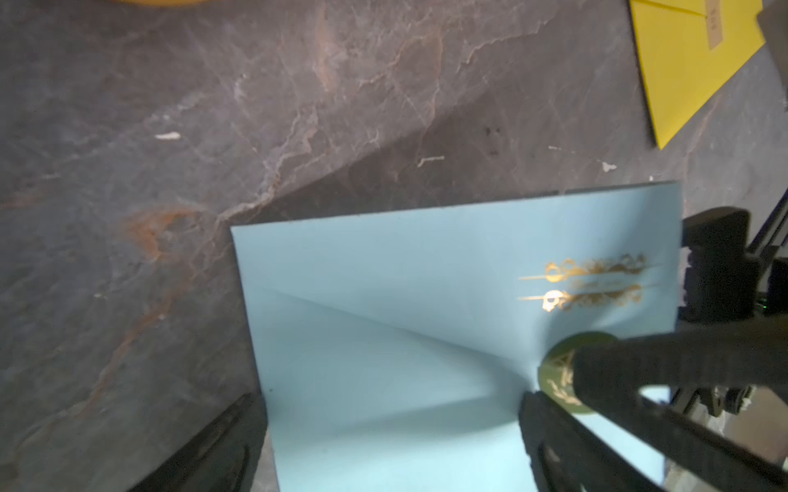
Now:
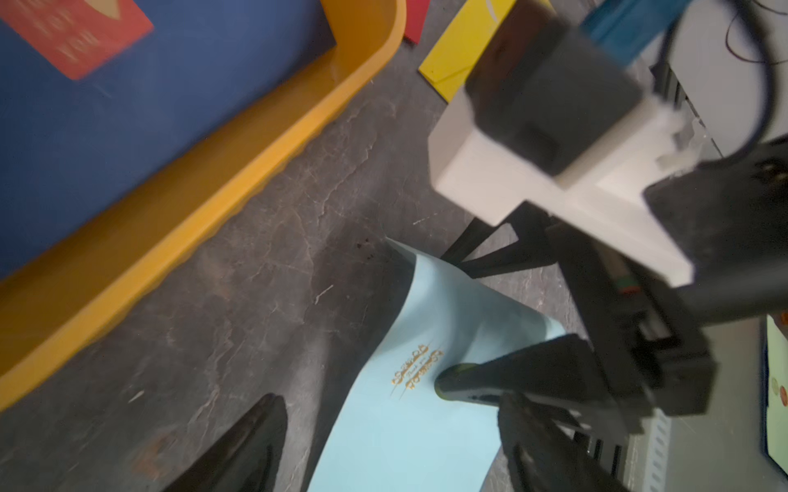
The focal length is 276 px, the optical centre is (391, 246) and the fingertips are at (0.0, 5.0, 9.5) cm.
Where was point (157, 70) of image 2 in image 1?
out of view
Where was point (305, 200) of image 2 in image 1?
[456, 31]
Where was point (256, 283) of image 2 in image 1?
[365, 92]
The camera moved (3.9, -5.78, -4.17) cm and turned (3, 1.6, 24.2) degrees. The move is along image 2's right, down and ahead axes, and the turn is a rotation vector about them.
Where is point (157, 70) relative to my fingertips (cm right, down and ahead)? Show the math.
Same point in image 1: out of view, so can't triangulate
Depth ≈ 11.4 cm
Right of the camera ≈ -9.7 cm
Down from the camera ≈ -6.9 cm
From the fingertips = (right, down, depth) - fingertips = (-9.7, -6.9, 11.4) - (0.0, 5.0, 9.5) = (-9.7, -11.9, 1.9) cm
If I closed now, would that point be between the fingertips? no
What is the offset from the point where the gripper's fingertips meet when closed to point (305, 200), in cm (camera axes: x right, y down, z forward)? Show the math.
Same point in image 1: (456, 31)
Lens distortion: small
With the camera's turn undone = (456, 31) rotated by (-3, -1.6, -24.2) degrees = (359, 48)
Disparity in y = 48 - 200 = -152 px
Pixels from centre = 48 - 246 = -198 px
Depth = (focal length × move down - pixels from centre × move ahead) / disparity = (276 × (-5.78) - (-198) × (-4.17)) / (-152) = (-1595.28 - 825.66) / (-152) = -2420.94 / (-152) = 15.9 cm
Right of the camera ≈ -5.0 cm
Down from the camera ≈ -2.5 cm
From the fingertips = (right, down, depth) - fingertips = (-5.0, -2.5, 15.9) - (0.0, 5.0, 9.5) = (-5.0, -7.5, 6.4) cm
If I closed now, would that point be between the fingertips? no
